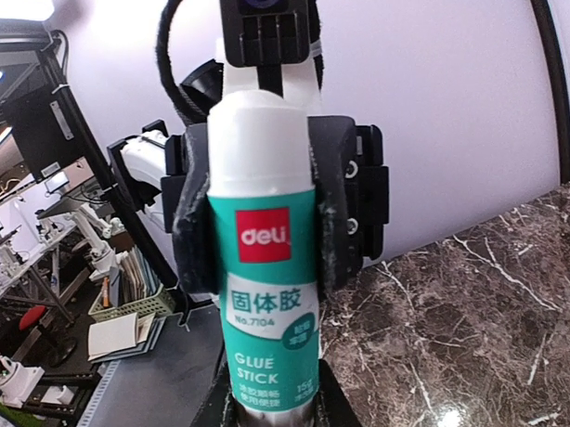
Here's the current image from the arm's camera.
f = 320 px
| range to pixel [504, 419] | 259 mm. |
| 3D distance between pixel [518, 242] and pixel [261, 380] | 613 mm. |
| direct distance pixel [187, 270]–pixel [397, 308] | 514 mm. |
| proximity winner pixel [261, 380] vs pixel [33, 136] | Pixel [261, 380]. |
| greater camera distance (pixel [187, 270], pixel [518, 242]) | Pixel [518, 242]. |
| pixel [397, 308] depth estimate | 504 mm. |
| depth of pixel [446, 317] | 439 mm. |
